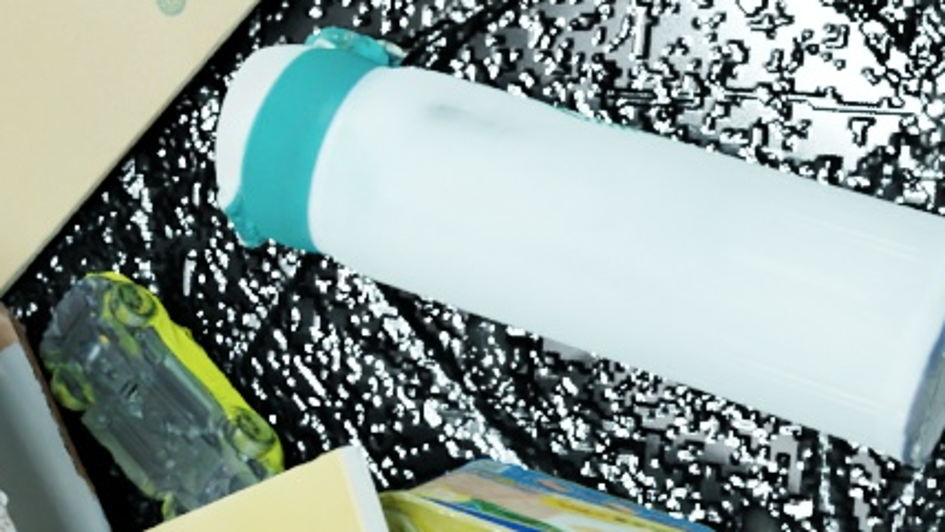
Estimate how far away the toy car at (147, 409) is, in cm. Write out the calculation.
Edge pixels: (65, 293), (241, 490)
Actual size ≈ 8.8 cm
Apparent size = √((241 − 65)² + (490 − 293)²) = 264 px
Focal length ≈ 2030 px
Distance = focal length × actual size ÷ apparent size = 2030 × 8.8 ÷ 264 = 67.7 cm
